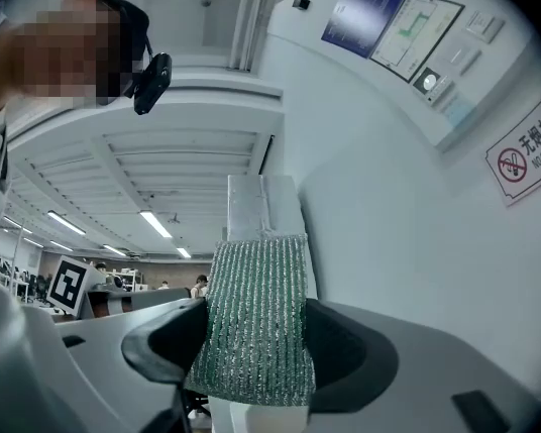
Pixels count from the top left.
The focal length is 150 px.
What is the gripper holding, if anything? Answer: A green and silver striped scrubbing pad
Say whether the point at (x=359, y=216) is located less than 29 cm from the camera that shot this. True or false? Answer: False
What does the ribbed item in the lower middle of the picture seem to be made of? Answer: Woven fabric with shiny silvery threads
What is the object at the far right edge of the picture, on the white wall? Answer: It is a no-smoking sign with a red crossed-out cigarette symbol.
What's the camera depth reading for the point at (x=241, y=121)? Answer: Approximately 113.1 cm
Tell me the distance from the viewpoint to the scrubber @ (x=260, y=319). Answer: Approximately 8.1 cm
